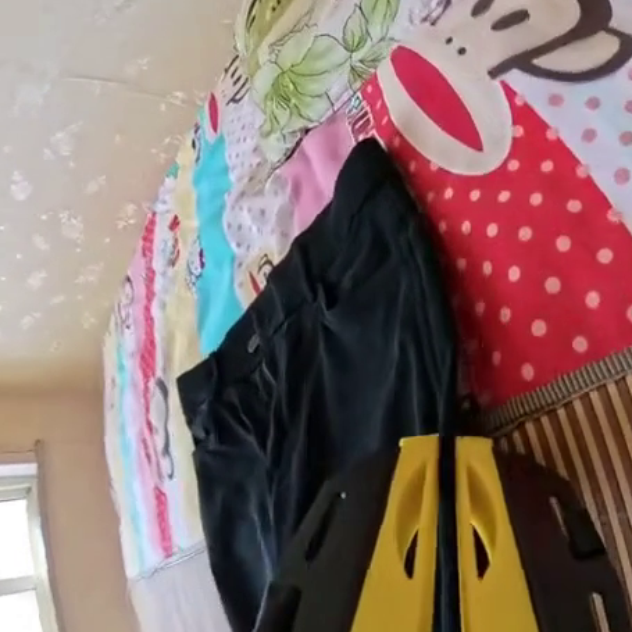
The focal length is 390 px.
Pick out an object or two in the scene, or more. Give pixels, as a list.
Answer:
- pants (328, 381)

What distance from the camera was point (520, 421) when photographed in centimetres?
12.2

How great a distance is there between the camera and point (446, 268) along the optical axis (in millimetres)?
164

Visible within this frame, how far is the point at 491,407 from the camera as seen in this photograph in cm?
13.4

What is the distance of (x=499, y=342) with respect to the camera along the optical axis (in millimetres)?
137

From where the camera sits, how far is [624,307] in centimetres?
10.1
